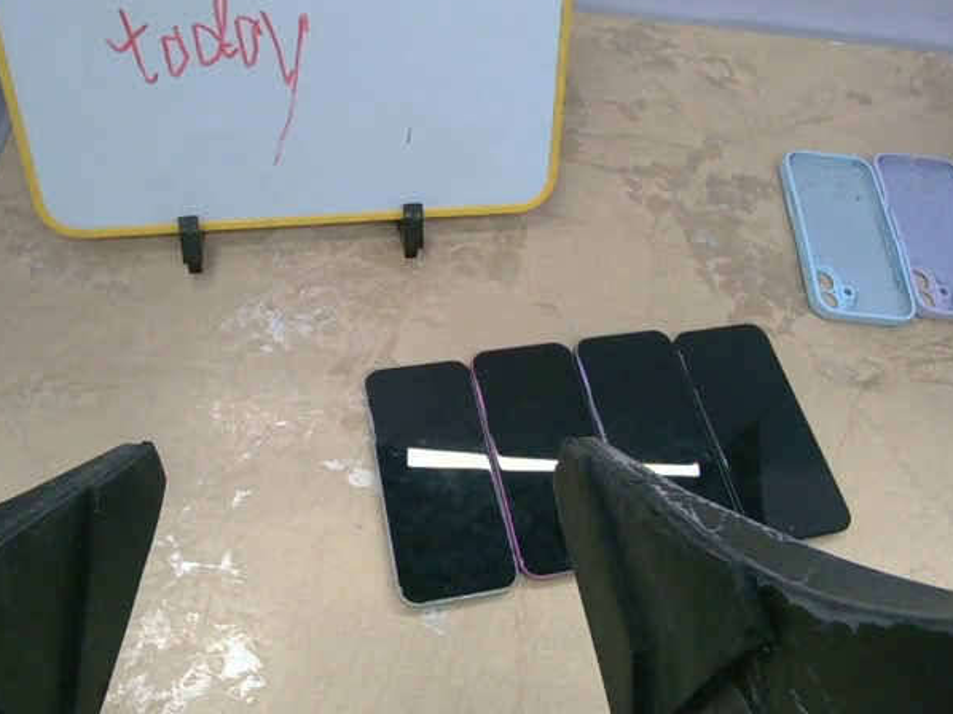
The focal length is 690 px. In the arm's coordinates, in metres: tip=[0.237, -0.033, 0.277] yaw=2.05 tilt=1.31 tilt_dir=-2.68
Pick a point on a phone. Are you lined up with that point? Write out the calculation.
Phone: pixel (440, 498)
Going straight down, the gripper lands at: (351, 599)
Error right in the picture: about 0.051 m
Error up in the picture: about 0.057 m
Picture right, in the arm's axes = (cos(yaw), sin(yaw)) = (cos(2.05), sin(2.05)) = (-0.461, 0.887)
Picture up, in the arm's axes = (-sin(yaw), cos(yaw)) = (-0.887, -0.461)
Move = error right * picture right + error up * picture up = 0.051 * (-0.461, 0.887) + 0.057 * (-0.887, -0.461) = (-0.074, 0.019) m
New position = tip + move = (0.237, -0.033) + (-0.074, 0.019) = (0.163, -0.014) m
Length of the move = sqrt((-0.074)^2 + 0.019^2) = 0.076 m
Lined up (within 0.02 m)? 0.076 >= 0.02, so no
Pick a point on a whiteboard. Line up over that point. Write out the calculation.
Whiteboard: pixel (249, 88)
Going straight down, the gripper lands at: (351, 599)
Error right in the picture: about -0.074 m
Error up in the picture: about 0.284 m
Picture right, in the arm's axes = (cos(yaw), sin(yaw)) = (cos(2.05), sin(2.05)) = (-0.461, 0.887)
Picture up, in the arm's axes = (-sin(yaw), cos(yaw)) = (-0.887, -0.461)
Move = error right * picture right + error up * picture up = -0.074 * (-0.461, 0.887) + 0.284 * (-0.887, -0.461) = (-0.218, -0.197) m
New position = tip + move = (0.237, -0.033) + (-0.218, -0.197) = (0.019, -0.230) m
Length of the move = sqrt((-0.218)^2 + (-0.197)^2) = 0.294 m
Lined up to begin with (within 0.02 m)? 0.294 >= 0.02, so no
